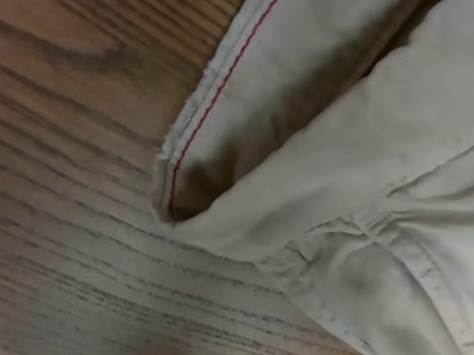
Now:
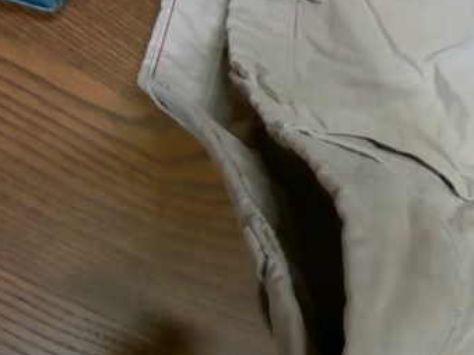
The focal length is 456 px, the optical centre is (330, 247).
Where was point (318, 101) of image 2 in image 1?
[467, 22]
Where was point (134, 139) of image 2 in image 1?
[94, 97]
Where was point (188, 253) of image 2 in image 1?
[202, 296]
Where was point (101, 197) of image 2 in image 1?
[47, 204]
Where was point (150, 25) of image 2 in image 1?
out of view
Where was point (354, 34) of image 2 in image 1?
out of view
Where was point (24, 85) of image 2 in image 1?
out of view
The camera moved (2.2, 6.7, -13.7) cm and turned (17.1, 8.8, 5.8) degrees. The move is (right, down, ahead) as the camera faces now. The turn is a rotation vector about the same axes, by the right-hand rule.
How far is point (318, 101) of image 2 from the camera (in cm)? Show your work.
In image 1: (467, 22)
Lens distortion: small
With the camera's turn undone = (467, 22) rotated by (-17.1, -8.8, -5.8) degrees = (370, 170)
Shift in y = 170 − 101 = 69 px
Pixels from centre = 170 − 247 = -77 px
Depth = (focal length × move down − pixels from centre × move ahead) ÷ shift = (456 × 6.7 − (-77) × (-13.7)) ÷ 69 = (3055.2 − 1054.9) ÷ 69 = 2000.3 ÷ 69 = 29.0 cm
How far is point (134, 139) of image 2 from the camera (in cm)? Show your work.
In image 1: (94, 97)
Lens distortion: small
With the camera's turn undone = (94, 97) rotated by (-17.1, -8.8, -5.8) degrees = (2, 260)
Shift in x = 2 − 134 = -132 px
Pixels from centre = 2 − 330 = -328 px
Depth = (focal length × move right − pixels from centre × move ahead) ÷ shift = (456 × 2.2 − (-328) × (-13.7)) ÷ (-132) = (1003.2 − 4493.6) ÷ (-132) = -3490.4 ÷ (-132) = 26.4 cm
